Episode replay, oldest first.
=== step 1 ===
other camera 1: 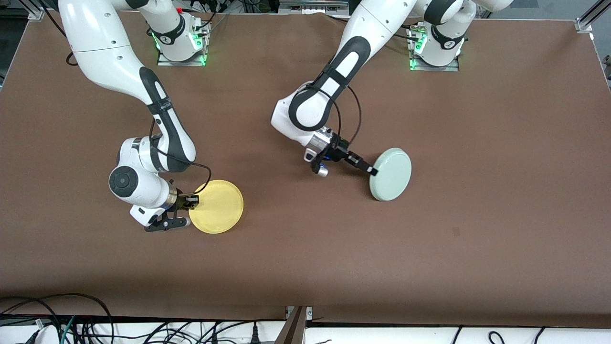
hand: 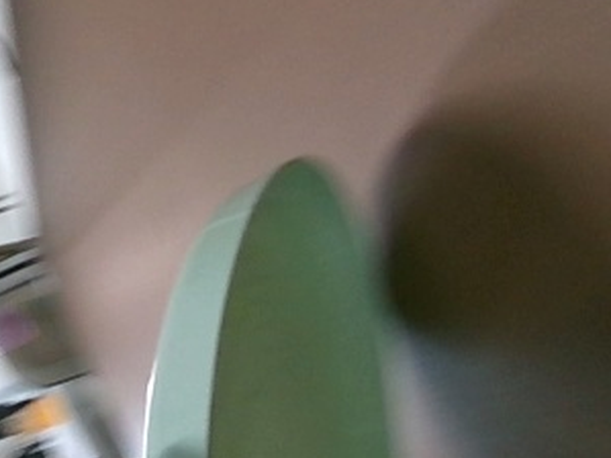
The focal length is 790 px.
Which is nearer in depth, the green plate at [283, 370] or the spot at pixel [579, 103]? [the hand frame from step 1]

The closer one is the spot at pixel [579, 103].

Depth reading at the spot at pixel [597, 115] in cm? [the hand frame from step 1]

18.5cm.

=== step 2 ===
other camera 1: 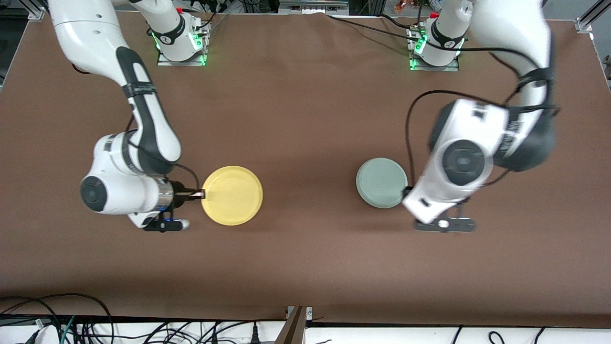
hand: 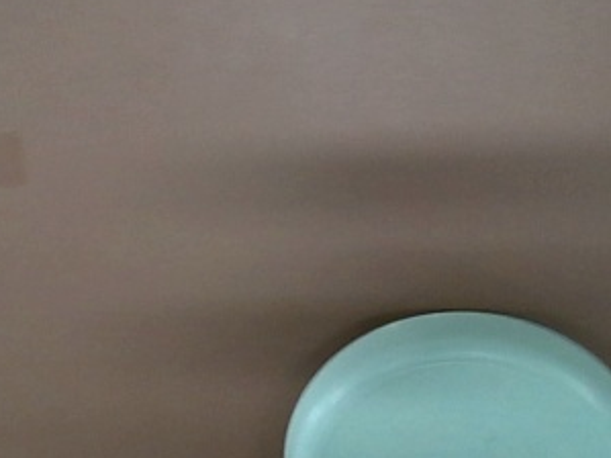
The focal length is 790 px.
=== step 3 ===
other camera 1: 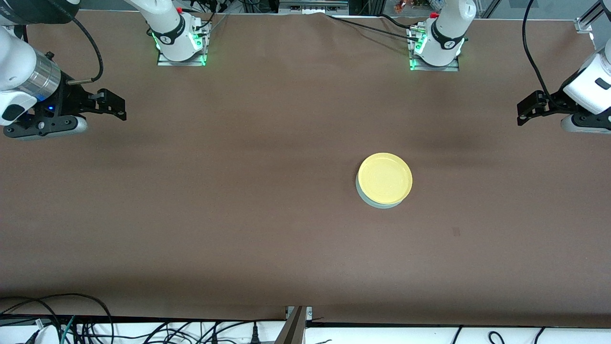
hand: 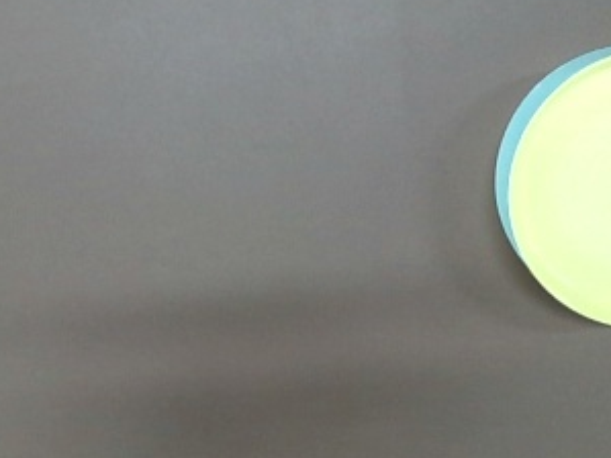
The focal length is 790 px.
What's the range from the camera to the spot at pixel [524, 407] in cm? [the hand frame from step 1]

I'd say 26.3cm.

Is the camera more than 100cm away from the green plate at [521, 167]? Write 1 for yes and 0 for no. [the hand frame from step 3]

0

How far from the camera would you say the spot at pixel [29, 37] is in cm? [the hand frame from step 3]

It's about 53.4cm away.

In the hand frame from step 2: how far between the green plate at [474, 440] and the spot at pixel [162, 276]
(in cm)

Looks like 17.4cm.

